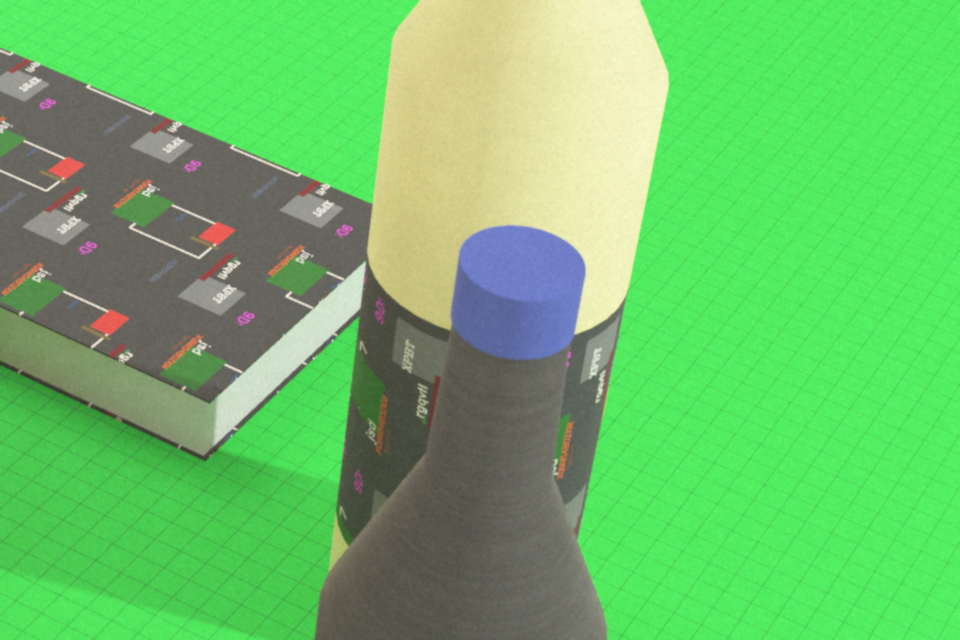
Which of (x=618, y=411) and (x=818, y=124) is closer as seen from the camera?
(x=618, y=411)

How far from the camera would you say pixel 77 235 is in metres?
1.031

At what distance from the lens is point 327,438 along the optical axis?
0.995 m

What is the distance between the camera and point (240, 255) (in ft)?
3.393

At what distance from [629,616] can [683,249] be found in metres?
0.244

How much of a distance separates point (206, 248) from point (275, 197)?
49 millimetres

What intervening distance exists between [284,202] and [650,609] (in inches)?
9.88

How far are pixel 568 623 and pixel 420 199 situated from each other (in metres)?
0.195

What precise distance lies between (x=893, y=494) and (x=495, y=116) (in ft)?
1.080

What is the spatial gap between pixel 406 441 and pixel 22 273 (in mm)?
238

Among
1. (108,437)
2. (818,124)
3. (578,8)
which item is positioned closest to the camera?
(578,8)

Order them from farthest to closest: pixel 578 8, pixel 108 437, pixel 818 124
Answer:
1. pixel 818 124
2. pixel 108 437
3. pixel 578 8

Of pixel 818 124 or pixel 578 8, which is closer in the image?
pixel 578 8

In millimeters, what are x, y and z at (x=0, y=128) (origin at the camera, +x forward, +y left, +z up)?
(1086, 207, 83)

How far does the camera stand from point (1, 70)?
1.122 metres

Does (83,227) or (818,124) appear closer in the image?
(83,227)

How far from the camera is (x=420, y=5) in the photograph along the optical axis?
30.86 inches

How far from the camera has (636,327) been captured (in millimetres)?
1079

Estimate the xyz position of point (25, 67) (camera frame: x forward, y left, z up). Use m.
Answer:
(1.127, 0.204, 0.113)

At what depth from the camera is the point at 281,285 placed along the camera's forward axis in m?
1.021

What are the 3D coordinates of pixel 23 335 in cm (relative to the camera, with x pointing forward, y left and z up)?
(99.3, 18.0, -0.6)

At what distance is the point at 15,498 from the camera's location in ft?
3.100

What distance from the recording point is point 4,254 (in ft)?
3.329
